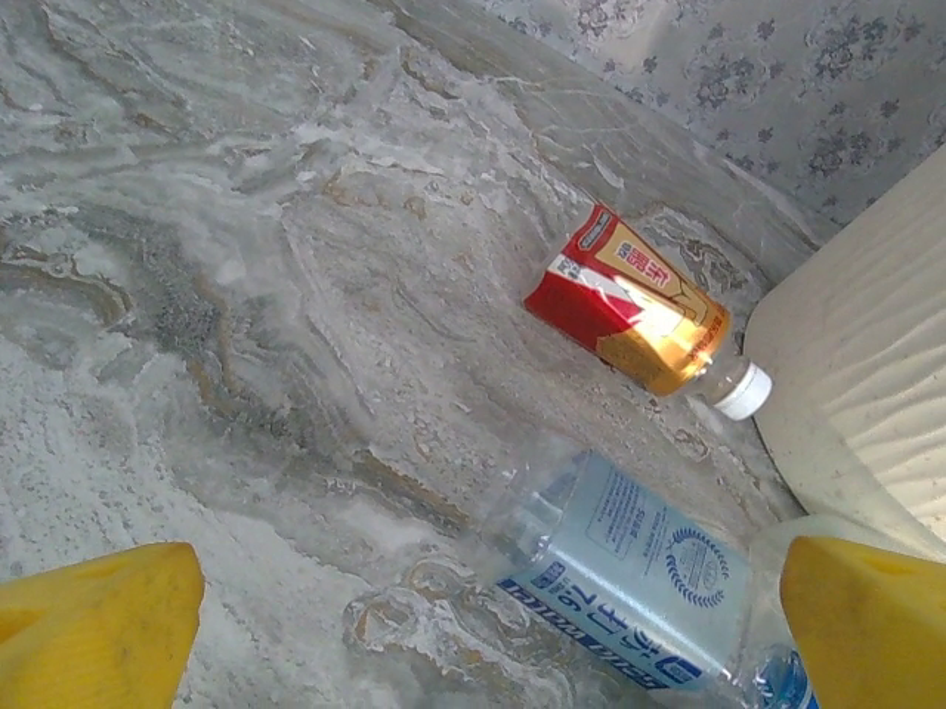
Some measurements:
Input: How much more forward travel do the fingers need to be level with the bin seen at (x=872, y=384)?
1. 0.822 meters 2. 0.173 meters 3. 0.377 meters 4. 0.080 meters
Output: 2
Input: Check the distance from my fingertips to the orange-red bottle seen at (x=636, y=303).
1. 0.635 meters 2. 0.363 meters 3. 0.208 meters
Output: 3
Input: The bin seen at (x=872, y=384), relative to the gripper: left side or right side?
1. left 2. right
Output: 2
